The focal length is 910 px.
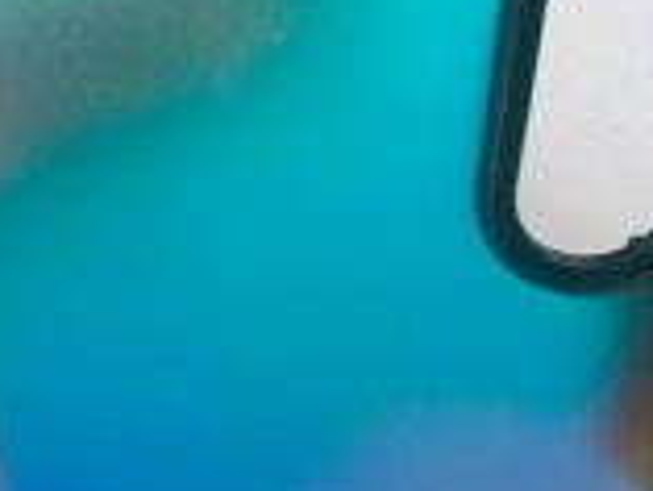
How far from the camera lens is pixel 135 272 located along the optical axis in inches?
2.89

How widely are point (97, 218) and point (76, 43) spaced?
1.4 centimetres

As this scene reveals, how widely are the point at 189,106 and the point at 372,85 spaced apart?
14 millimetres

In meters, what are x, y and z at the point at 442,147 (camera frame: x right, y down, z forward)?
(0.009, -0.007, 0.073)

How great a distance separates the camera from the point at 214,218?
0.238 ft

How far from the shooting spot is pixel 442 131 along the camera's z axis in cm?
7.2

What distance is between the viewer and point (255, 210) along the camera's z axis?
7.3cm

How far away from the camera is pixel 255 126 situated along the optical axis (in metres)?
0.070

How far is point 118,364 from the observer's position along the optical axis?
0.076m

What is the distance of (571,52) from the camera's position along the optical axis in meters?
0.300

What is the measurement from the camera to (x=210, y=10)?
6.7cm

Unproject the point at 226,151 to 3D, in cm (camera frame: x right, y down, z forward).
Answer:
(-0.8, -0.7, 7.1)

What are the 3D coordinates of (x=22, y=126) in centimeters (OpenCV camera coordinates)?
(-2.3, -0.9, 6.8)

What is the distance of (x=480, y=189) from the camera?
74 mm
